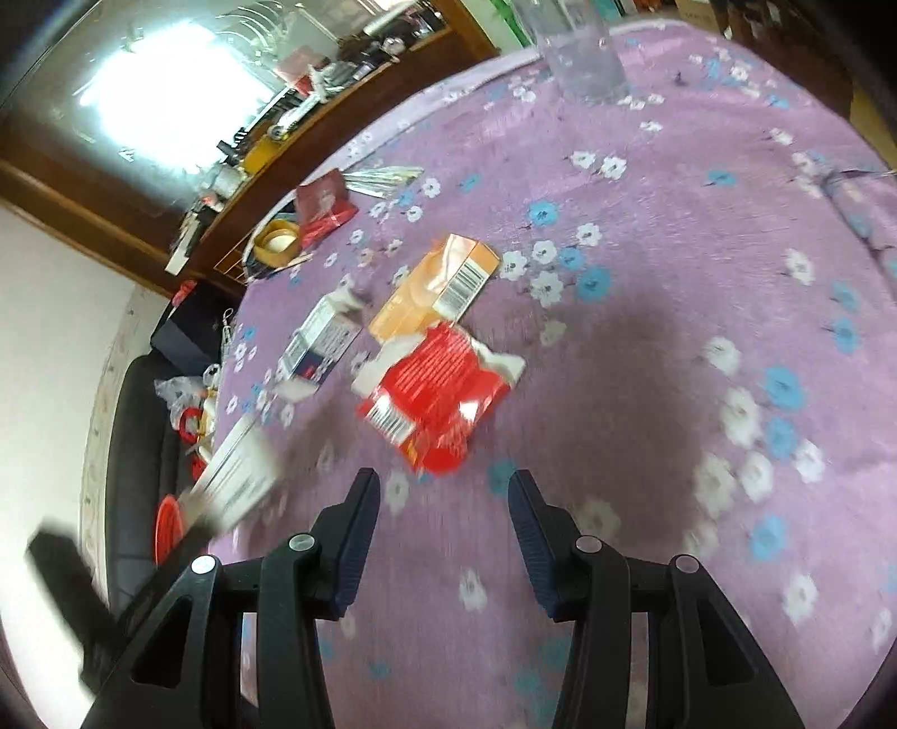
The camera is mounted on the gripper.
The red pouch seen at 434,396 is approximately 7.7 centimeters in width.
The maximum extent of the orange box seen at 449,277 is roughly 8.4 centimeters.
